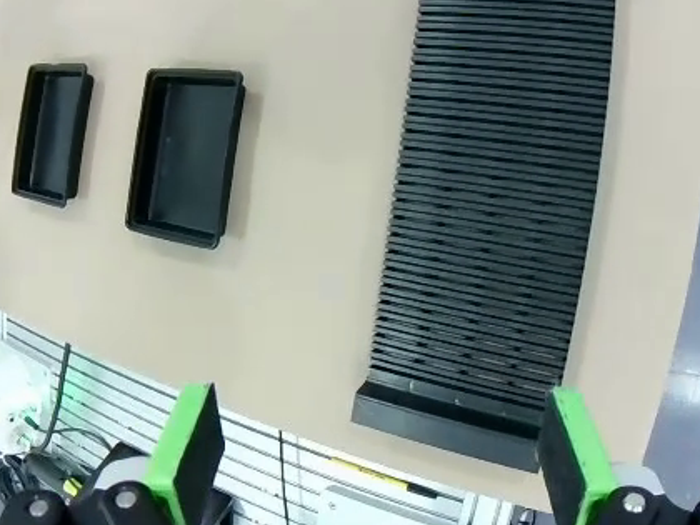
What distance is the spot at <572, 194> from the camera at?
About 0.471 m.
What distance is the spot at <77, 314> from the camera at?
About 0.767 m.
What distance is the spot at <617, 229> from the camera at?
About 0.474 m.
